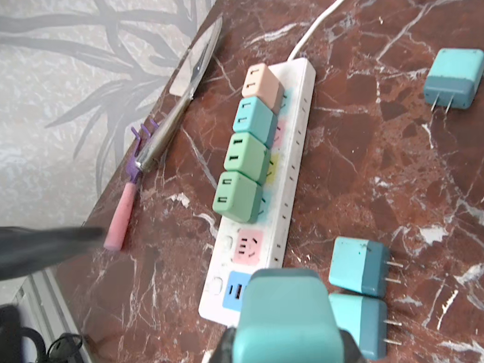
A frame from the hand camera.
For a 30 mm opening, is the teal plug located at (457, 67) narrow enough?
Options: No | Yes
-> No
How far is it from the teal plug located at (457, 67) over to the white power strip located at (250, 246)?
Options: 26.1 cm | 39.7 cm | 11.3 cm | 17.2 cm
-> 26.1 cm
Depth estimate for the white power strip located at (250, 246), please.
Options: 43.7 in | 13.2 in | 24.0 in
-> 13.2 in
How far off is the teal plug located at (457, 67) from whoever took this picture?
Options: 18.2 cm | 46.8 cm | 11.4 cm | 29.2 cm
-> 29.2 cm
